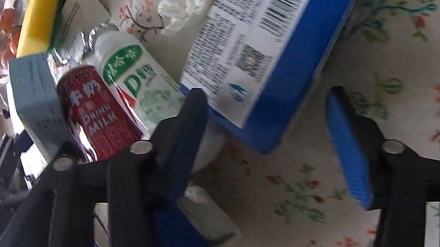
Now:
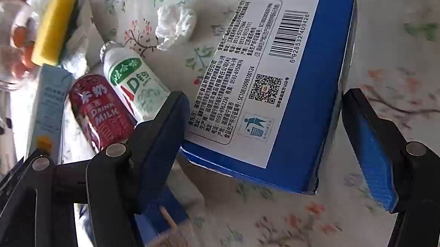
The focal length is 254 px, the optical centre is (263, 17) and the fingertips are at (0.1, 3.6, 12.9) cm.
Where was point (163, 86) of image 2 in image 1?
[173, 83]
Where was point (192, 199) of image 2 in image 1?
[225, 233]
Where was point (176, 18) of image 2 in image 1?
out of view
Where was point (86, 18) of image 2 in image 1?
out of view
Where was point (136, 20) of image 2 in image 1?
out of view
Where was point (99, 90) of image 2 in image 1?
[91, 87]
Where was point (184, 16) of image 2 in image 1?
out of view
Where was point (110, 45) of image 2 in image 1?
[101, 28]
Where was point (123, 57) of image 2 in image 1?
[117, 44]
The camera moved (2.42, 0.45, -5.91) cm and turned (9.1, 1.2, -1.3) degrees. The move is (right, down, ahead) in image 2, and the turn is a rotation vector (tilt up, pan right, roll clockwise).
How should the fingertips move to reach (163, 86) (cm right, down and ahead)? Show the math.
In image 1: (173, 83)
Lens distortion: significant, but it mostly cancels in the depth
Without the rotation = (173, 83) rotated by (-9.1, -1.2, 1.3) degrees = (160, 127)
Parallax in y = 127 − 86 = 41 px
Pixels from centre = 127 − 17 = 110 px
Depth = (focal length × move down − pixels from centre × move ahead) ÷ parallax = (254 × 0.45 − 110 × (-5.91)) ÷ 41 = (114.3 − (-650.1)) ÷ 41 = 764.4 ÷ 41 = 18.6 cm
Right of the camera ≈ -7.9 cm
Down from the camera ≈ 5.5 cm
Offset = (right, down, depth) − fingertips = (-7.9, 5.5, 18.6) − (0.1, 3.6, 12.9) = (-8.0, 1.9, 5.7) cm
Between the fingers? no
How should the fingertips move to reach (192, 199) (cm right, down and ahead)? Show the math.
In image 1: (225, 233)
Lens distortion: too large to triangulate
Estimated depth ≈ 14.2 cm
Right of the camera ≈ -5.0 cm
Down from the camera ≈ 13.0 cm
Offset = (right, down, depth) − fingertips = (-5.0, 13.0, 14.2) − (0.1, 3.6, 12.9) = (-5.1, 9.4, 1.3) cm
Between the fingers? no
